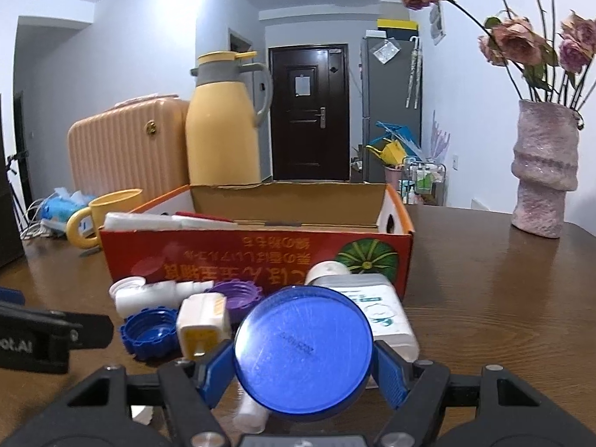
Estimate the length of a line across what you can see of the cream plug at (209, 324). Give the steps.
Real size ≈ 3.6 cm
Endpoints: (176, 330), (229, 321)
Size in pixels = √((229 - 176)² + (330 - 321)²) = 54 px
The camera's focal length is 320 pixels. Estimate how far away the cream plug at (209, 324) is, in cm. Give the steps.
Distance from the camera = focal length × real size / size in pixels = 320 × 3.6 / 54 = 21.3 cm
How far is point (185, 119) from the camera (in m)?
0.547
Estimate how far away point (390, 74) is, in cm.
248.7
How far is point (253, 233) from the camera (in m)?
0.273
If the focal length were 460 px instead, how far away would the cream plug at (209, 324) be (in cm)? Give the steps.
Distance from the camera = focal length × real size / size in pixels = 460 × 3.6 / 54 = 30.7 cm
